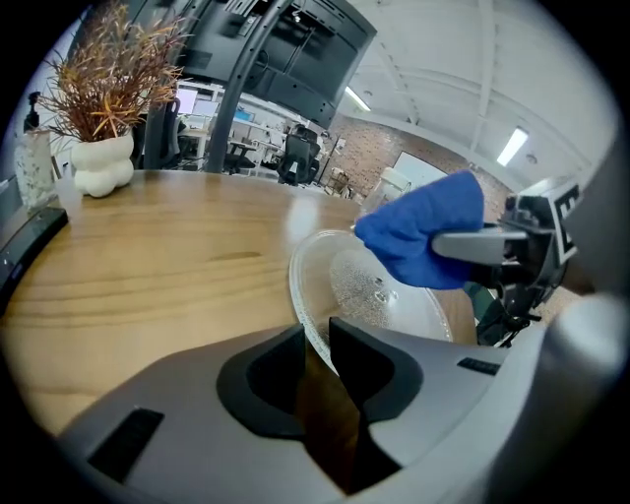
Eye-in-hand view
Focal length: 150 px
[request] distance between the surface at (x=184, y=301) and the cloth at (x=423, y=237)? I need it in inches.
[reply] The actual distance between the surface at (x=184, y=301) and the cloth at (x=423, y=237) is close to 8.4 inches.
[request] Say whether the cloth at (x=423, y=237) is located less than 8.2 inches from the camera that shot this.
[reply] yes
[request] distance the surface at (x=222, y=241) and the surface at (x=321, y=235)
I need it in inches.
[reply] A string stretched from the surface at (x=222, y=241) to the surface at (x=321, y=235) would measure 5.3 inches.
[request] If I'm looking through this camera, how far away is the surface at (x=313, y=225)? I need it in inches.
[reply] From the lens, the surface at (x=313, y=225) is about 10.3 inches away.
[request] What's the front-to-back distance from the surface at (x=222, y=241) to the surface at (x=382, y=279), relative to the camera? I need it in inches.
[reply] From the camera, the surface at (x=382, y=279) is more distant than the surface at (x=222, y=241) by 2.2 inches.
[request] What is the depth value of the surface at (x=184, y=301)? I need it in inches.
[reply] The camera's distance to the surface at (x=184, y=301) comes out to 3.3 inches.
